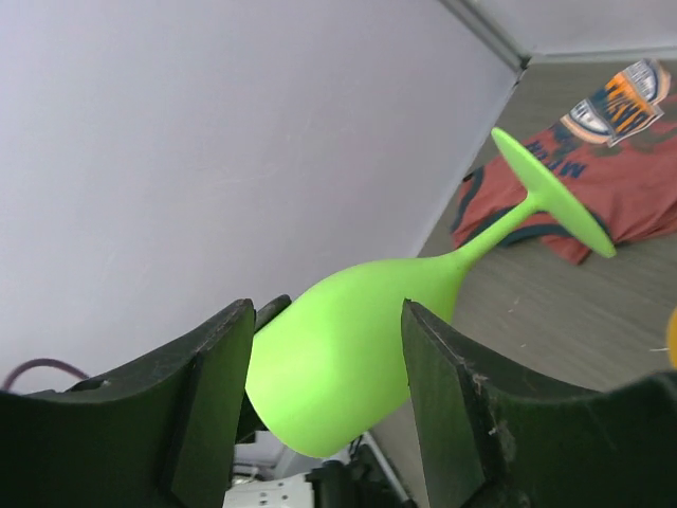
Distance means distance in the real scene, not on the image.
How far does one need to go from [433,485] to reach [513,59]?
33.42 inches

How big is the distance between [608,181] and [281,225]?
50.3 cm

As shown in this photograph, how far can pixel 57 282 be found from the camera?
2.183 feet

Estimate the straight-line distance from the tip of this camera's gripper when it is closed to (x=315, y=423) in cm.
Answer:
7.7

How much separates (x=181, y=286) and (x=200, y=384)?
2.268ft

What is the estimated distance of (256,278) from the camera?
0.782 m

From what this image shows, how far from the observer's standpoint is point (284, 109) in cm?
68.1

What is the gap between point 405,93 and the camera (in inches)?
29.13

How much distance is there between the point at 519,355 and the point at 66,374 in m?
0.748

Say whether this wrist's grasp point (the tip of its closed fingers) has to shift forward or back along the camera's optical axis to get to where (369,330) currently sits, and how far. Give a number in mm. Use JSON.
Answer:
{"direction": "forward", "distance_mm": 42}

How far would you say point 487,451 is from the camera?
68mm

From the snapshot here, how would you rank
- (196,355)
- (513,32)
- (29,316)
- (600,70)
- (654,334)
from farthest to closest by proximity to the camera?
(513,32)
(29,316)
(600,70)
(654,334)
(196,355)

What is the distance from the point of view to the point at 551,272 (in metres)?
0.567

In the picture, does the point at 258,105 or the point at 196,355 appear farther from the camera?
the point at 258,105

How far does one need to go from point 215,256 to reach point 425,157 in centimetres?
43.8

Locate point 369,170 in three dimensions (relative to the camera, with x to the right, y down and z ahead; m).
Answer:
(0.069, -0.163, 0.775)

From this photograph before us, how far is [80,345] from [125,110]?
1.341 ft

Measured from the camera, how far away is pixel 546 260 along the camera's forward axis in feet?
1.899

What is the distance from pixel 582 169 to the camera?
55.9 cm

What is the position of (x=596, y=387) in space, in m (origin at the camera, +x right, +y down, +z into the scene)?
(0.302, 0.148, 0.471)

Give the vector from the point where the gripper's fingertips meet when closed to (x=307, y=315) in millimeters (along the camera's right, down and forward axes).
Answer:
(-10, 10, 54)

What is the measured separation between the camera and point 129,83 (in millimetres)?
594

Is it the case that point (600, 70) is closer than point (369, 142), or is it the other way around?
point (600, 70)

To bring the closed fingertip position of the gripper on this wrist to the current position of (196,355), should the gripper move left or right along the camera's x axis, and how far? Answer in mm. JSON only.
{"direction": "left", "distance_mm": 29}

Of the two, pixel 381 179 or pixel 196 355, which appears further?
pixel 381 179

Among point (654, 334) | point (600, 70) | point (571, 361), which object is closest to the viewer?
point (654, 334)

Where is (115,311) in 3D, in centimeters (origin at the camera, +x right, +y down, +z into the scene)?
(-37.6, 9.2, 71.6)
